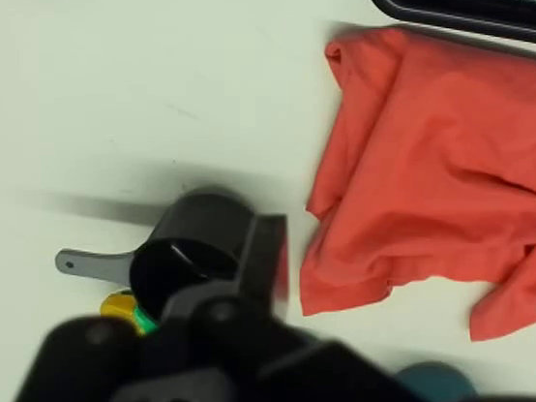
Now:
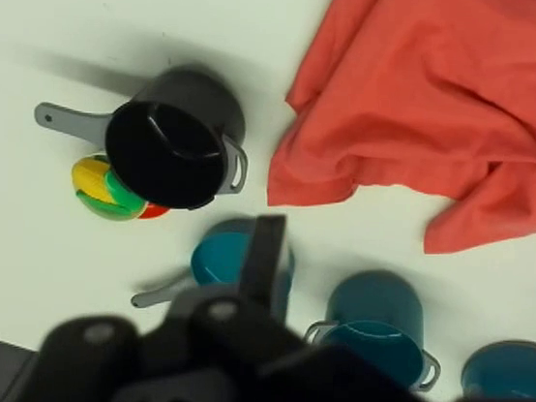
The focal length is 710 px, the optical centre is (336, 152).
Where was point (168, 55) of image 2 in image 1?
[182, 181]
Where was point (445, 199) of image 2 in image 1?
[484, 284]
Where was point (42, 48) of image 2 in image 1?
[55, 192]
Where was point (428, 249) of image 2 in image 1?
[475, 336]
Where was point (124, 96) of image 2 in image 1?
[144, 227]
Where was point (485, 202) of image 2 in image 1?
[527, 284]
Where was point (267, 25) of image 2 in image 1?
[277, 139]
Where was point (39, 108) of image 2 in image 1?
[59, 255]
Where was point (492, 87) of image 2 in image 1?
[517, 170]
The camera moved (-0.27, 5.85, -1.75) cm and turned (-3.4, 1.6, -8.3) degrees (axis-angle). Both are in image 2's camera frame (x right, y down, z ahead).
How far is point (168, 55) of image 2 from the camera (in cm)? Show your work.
Same point in image 1: (182, 181)
Lens distortion: small
Corrected for the turn = (182, 181) rotated by (3.4, -1.6, 8.3) degrees = (162, 115)
Parallax in y = 115 - 55 = 60 px
Pixels from centre = 115 - 152 = -37 px
Depth = (focal length × move down - pixels from centre × move ahead) / parallax = (710 × 5.85 - (-37) × (-1.75)) / 60 = (4153.5 - 64.75) / 60 = 4088.75 / 60 = 68.1 cm
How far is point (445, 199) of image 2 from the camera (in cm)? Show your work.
Same point in image 1: (484, 284)
Lens distortion: small
Corrected for the turn = (484, 284) rotated by (3.4, -1.6, 8.3) degrees = (445, 259)
Parallax in y = 259 - 199 = 60 px
Pixels from centre = 259 - 152 = 107 px
Depth = (focal length × move down - pixels from centre × move ahead) / parallax = (710 × 5.85 - 107 × (-1.75)) / 60 = (4153.5 - (-187.25)) / 60 = 4340.75 / 60 = 72.3 cm
